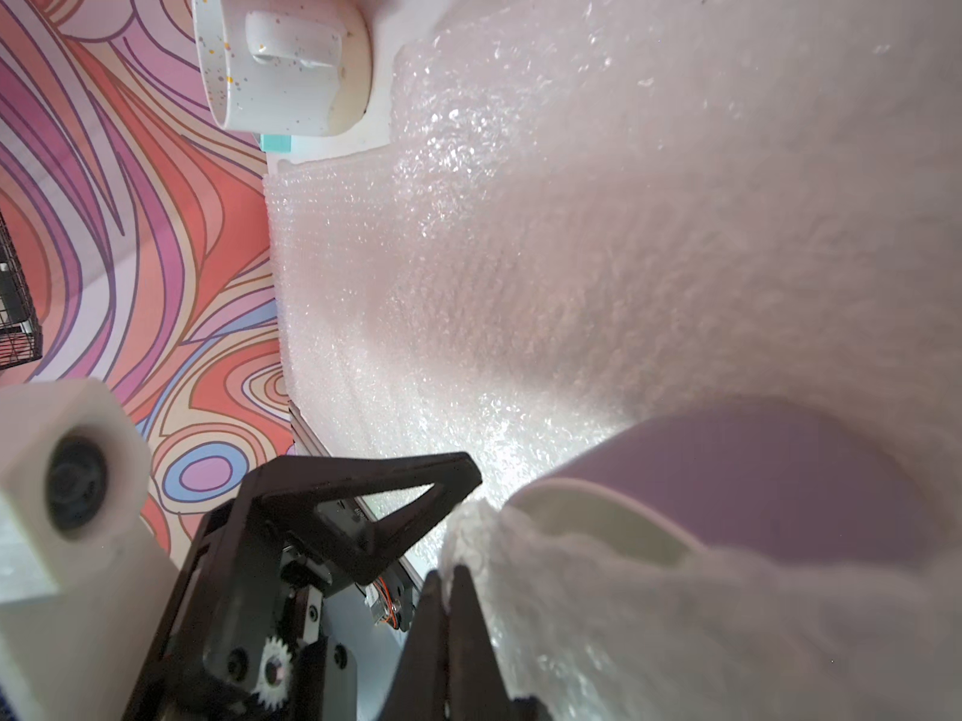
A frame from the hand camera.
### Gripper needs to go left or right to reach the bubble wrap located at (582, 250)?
Right

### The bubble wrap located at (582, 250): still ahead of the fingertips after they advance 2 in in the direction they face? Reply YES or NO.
YES

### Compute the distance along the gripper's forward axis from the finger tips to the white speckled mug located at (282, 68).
Roughly 8.4 in

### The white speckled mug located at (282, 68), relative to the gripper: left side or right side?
Left

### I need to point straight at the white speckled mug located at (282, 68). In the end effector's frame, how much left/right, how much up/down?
Left: 4.0 in; up: 4.9 in

